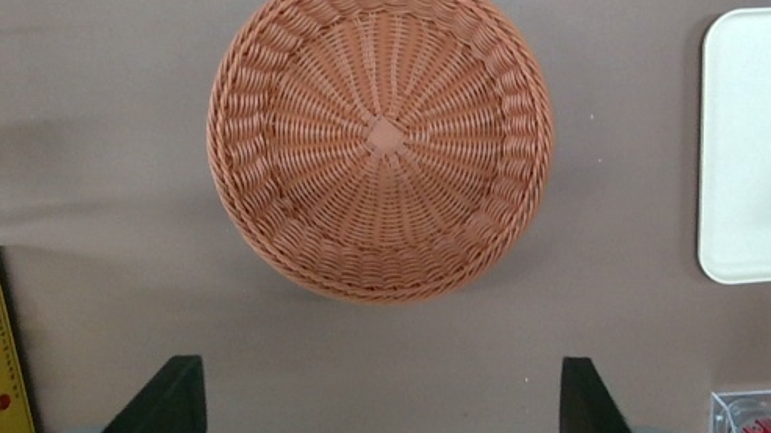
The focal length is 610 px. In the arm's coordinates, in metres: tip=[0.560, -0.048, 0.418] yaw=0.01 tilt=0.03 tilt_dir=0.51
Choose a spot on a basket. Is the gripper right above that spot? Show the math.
Basket: pixel (382, 128)
Spot straight below the gripper: (405, 163)
Error right in the image: about -0.021 m
Error up in the image: about 0.032 m
Image right, in the arm's axes = (cos(yaw), sin(yaw)) = (cos(0.01), sin(0.01)) = (1.000, 0.010)
Image up, in the arm's axes = (-sin(yaw), cos(yaw)) = (-0.010, 1.000)
Move = error right * image right + error up * image up = -0.021 * (1.000, 0.010) + 0.032 * (-0.010, 1.000) = (-0.021, 0.032) m
Target = tip + move = (0.560, -0.048) + (-0.021, 0.032) = (0.539, -0.016) m
Distance to move = sqrt((-0.021)^2 + 0.032^2) = 0.038 m
Lined up (within 0.02 m)? 0.038 >= 0.02, so no
